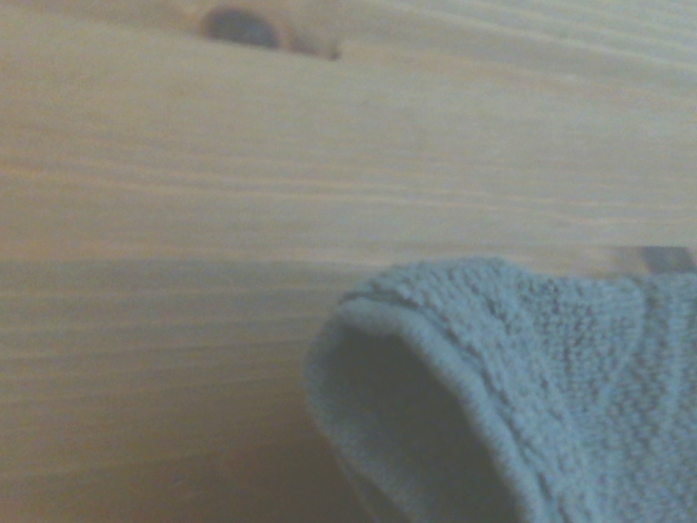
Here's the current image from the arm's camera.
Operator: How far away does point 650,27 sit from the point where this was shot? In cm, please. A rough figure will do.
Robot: 28
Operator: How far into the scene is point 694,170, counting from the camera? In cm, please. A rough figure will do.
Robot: 28
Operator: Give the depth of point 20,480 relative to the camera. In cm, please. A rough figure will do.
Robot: 16
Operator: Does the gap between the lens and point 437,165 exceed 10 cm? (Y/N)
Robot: Y
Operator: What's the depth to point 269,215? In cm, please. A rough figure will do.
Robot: 19
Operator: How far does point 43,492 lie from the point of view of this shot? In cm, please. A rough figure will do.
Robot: 16
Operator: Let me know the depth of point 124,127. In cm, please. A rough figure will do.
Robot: 18
